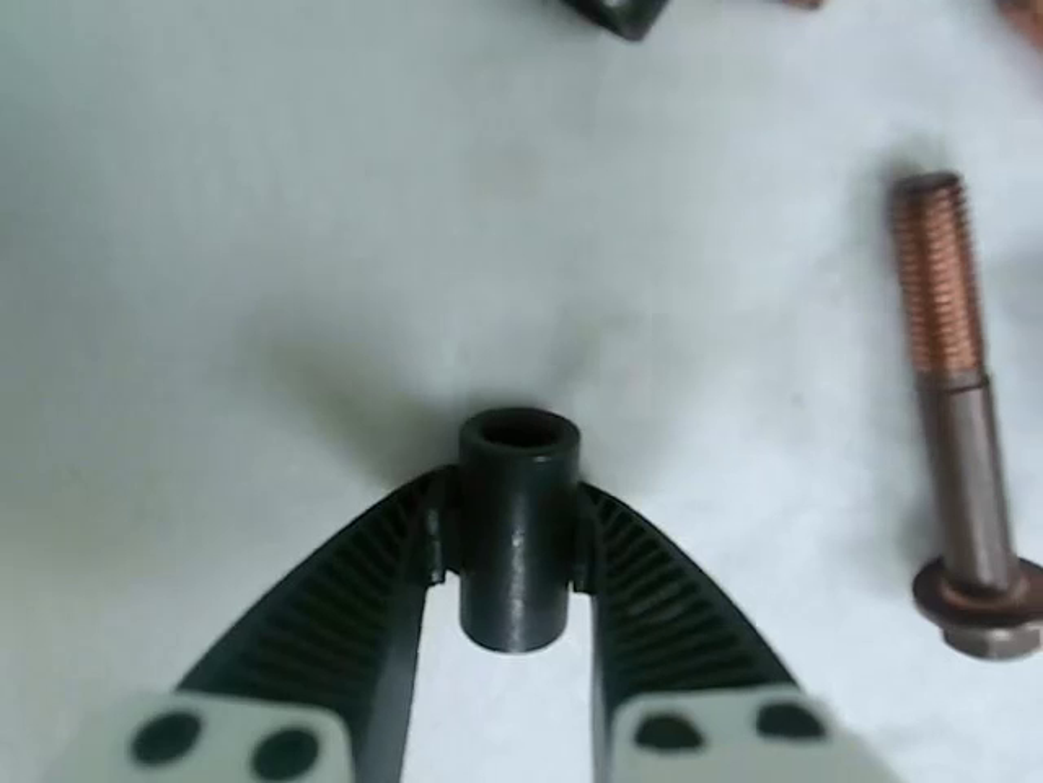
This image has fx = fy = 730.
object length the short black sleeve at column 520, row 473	4.1cm
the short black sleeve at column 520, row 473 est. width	1.9cm
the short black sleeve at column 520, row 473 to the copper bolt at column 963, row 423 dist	6.9cm
